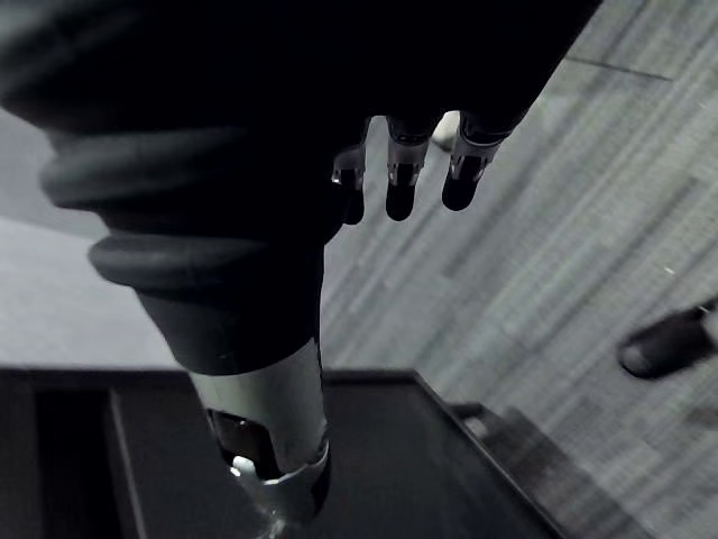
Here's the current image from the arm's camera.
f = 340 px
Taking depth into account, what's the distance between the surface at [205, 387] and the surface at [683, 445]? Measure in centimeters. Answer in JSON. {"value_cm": 66.1}
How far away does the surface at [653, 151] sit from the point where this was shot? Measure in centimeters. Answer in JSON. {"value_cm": 53.8}
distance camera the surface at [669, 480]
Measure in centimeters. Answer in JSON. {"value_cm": 46.1}
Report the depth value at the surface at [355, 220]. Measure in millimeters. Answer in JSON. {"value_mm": 168}
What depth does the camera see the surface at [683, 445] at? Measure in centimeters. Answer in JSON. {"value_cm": 45.9}
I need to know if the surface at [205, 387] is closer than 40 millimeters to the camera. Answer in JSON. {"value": false}
